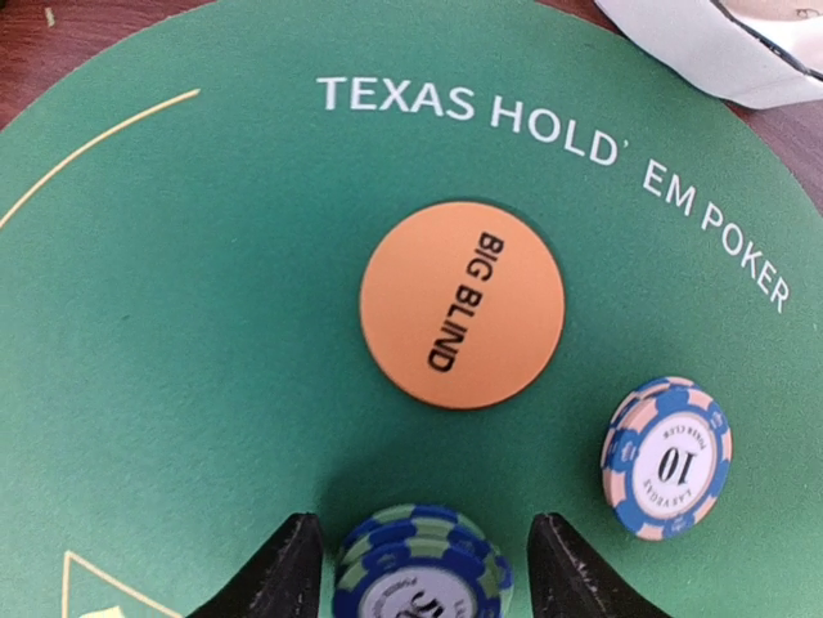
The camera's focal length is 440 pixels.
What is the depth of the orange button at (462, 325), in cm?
10.5
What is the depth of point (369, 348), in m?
0.102
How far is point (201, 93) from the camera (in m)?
0.105
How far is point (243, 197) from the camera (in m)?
0.103
